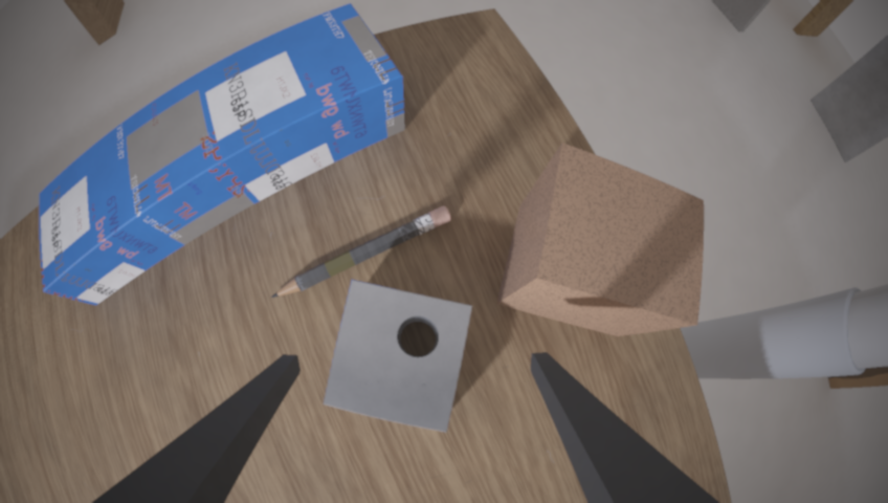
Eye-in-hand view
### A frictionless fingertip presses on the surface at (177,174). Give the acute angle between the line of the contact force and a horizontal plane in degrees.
90°.

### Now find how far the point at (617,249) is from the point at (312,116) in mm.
157 millimetres.

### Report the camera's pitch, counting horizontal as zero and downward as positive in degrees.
74°.

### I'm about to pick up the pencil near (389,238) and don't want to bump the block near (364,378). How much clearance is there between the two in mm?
13 millimetres.

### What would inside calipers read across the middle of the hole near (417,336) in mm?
19 millimetres.

